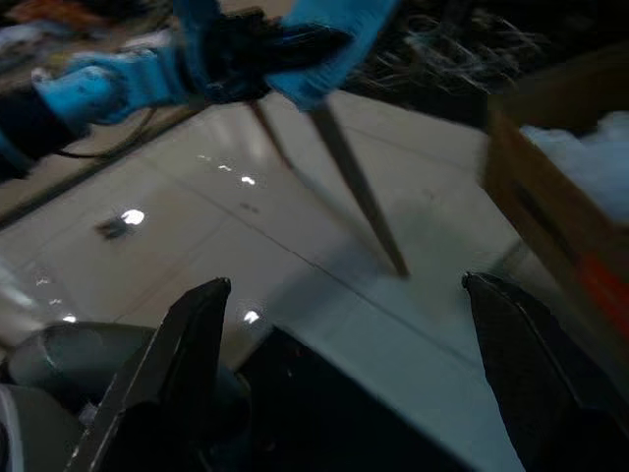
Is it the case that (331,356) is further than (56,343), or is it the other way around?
(331,356)

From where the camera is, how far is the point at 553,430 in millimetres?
70

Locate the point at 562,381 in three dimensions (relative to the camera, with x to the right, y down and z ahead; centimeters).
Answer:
(4.3, 2.6, 6.9)

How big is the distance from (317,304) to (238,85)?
0.68 m

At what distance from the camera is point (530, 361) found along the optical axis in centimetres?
7.8

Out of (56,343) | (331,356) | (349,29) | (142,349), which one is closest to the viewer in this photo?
(142,349)

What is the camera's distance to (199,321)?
85 mm

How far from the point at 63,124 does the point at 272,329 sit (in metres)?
0.69

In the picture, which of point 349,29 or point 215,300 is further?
point 349,29

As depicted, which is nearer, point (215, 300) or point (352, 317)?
point (215, 300)

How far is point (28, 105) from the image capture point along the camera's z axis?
273 mm

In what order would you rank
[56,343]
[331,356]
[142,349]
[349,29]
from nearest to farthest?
[142,349], [349,29], [56,343], [331,356]

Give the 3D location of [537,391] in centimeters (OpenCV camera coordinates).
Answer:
(4.2, 3.1, 7.6)

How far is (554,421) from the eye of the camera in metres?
0.07

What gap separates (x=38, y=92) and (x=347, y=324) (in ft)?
2.40

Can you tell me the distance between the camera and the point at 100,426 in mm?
63

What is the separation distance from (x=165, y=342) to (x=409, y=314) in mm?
853

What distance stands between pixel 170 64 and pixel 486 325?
0.28m

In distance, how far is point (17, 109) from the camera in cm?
27.0

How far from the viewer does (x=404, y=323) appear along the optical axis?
87.5cm

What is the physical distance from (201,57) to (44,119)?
0.389ft

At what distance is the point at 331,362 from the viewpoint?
0.86 meters

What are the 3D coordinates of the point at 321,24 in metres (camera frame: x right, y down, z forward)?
(0.005, -0.138, 0.265)
